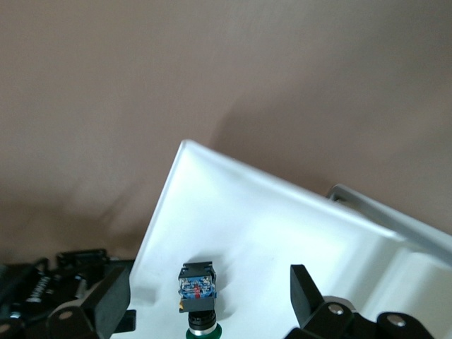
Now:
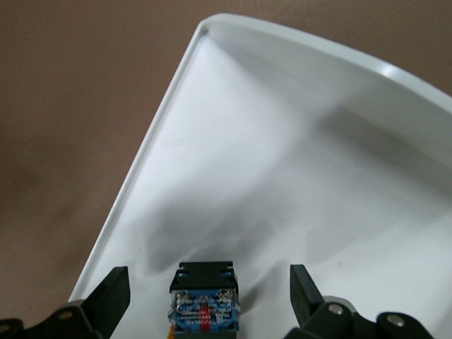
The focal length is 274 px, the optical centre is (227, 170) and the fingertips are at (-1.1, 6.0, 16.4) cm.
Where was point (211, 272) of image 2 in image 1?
[199, 268]
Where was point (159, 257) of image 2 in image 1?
[171, 261]
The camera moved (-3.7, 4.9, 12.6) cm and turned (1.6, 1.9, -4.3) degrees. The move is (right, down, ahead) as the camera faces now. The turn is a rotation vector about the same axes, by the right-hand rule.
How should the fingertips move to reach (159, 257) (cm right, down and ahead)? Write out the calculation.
In image 1: (171, 261)
Lens distortion: small
With the camera's turn undone = (171, 261) rotated by (-1.6, -1.9, 4.3) degrees = (154, 265)
Disparity in y = 265 - 257 = 8 px, too small to triangulate
Depth ≈ 20.2 cm
Right of the camera = (x - centre x) × depth / focal length = (159 - 227) × 20.2 / 274 = -5.0 cm
Down from the camera = (y - centre y) × depth / focal length = (257 - 170) × 20.2 / 274 = 6.4 cm
From the fingertips = (right, down, depth) - fingertips = (-5.0, 6.4, 20.2) - (-1.1, 6.0, 16.4) = (-3.9, 0.4, 3.8) cm
Between the fingers? no
